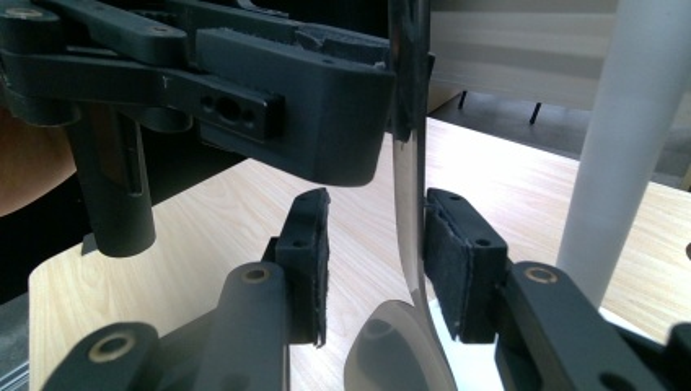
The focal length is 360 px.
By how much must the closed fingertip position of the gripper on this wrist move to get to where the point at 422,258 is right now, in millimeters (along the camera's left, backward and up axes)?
(-16, -1, -14)

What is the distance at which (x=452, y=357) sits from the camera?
26.4 cm

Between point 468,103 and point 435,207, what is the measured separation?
7.118ft

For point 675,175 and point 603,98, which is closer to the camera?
point 603,98

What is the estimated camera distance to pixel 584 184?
0.12 meters

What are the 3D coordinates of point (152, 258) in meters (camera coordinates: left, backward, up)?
(0.236, -0.432, -0.078)

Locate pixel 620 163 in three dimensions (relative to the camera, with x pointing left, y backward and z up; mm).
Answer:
(-86, -110, 10)

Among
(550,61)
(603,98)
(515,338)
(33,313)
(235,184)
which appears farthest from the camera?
(550,61)

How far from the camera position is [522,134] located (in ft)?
5.62

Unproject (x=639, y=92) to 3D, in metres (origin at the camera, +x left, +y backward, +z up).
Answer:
(-0.083, -0.099, 0.029)

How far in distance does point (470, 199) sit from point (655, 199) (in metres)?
0.19

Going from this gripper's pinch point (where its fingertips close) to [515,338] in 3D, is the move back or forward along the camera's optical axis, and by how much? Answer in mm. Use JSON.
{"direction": "back", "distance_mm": 40}

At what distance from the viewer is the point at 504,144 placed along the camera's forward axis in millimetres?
506

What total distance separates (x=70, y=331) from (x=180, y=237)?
14.6 cm

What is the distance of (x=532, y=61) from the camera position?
145.1 centimetres

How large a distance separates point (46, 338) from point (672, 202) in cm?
65.5

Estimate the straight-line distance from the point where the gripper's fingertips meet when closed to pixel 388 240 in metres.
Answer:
0.28

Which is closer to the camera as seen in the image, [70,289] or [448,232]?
[448,232]

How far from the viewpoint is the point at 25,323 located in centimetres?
126.5

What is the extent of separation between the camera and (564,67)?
137.3 cm

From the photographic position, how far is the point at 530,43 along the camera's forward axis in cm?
142.2

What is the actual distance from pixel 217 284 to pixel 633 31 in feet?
1.25

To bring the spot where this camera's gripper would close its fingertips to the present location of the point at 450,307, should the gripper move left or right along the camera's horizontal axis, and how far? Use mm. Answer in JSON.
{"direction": "right", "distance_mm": 18}

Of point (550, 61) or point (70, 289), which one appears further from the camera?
point (550, 61)

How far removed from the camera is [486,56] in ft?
5.19

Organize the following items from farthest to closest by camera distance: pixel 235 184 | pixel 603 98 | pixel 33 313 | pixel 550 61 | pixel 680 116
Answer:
pixel 550 61 → pixel 680 116 → pixel 235 184 → pixel 33 313 → pixel 603 98

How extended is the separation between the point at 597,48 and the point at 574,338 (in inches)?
62.79
